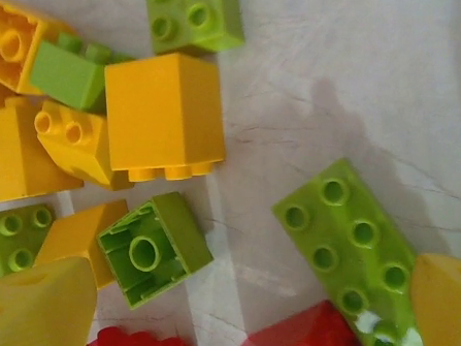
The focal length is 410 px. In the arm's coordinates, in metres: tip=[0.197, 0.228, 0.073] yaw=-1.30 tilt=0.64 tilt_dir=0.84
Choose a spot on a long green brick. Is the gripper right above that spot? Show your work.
Long green brick: at (353, 237)
Where the gripper would land: (304, 235)
Gap right in the image ≈ 0.016 m
Gap up in the image ≈ 0.002 m
Image right, in the arm's axes = (cos(yaw), sin(yaw)) = (cos(-1.30), sin(-1.30)) = (0.267, -0.964)
Image up, in the arm's axes = (-sin(yaw), cos(yaw)) = (0.964, 0.267)
Move = gap right × image right + gap up × image up = 0.016 × (0.267, -0.964) + 0.002 × (0.964, 0.267) = (0.006, -0.015) m
Target = tip + move = (0.197, 0.228) + (0.006, -0.015) = (0.203, 0.213) m
Distance to move = √(0.006² + (-0.015)²) = 0.016 m
Lined up (within 0.02 m)? 0.016 < 0.02, so yes
